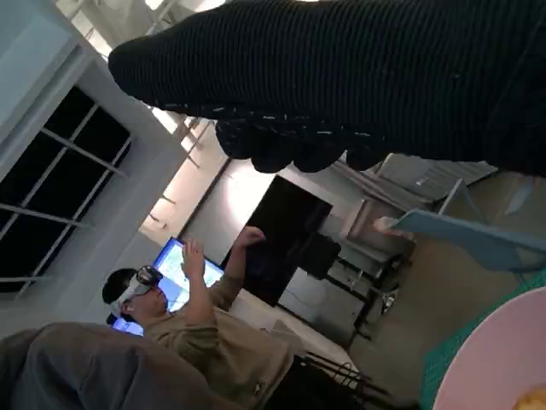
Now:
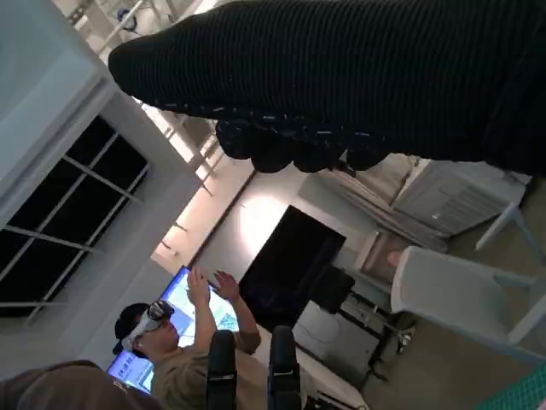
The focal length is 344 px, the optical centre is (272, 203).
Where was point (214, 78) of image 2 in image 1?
on the gripper
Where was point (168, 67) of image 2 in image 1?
on the gripper
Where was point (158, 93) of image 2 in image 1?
on the gripper
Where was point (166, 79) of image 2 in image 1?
on the gripper
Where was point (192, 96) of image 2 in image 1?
on the gripper
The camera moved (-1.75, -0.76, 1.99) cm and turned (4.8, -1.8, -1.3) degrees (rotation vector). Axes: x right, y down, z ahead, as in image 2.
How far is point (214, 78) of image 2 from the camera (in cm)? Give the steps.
Same point in image 1: it moves with the camera, so can't triangulate
Depth by eye ~ 7.2 cm
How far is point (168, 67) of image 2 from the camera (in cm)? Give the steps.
Same point in image 1: it moves with the camera, so can't triangulate
Depth by eye ~ 7.7 cm
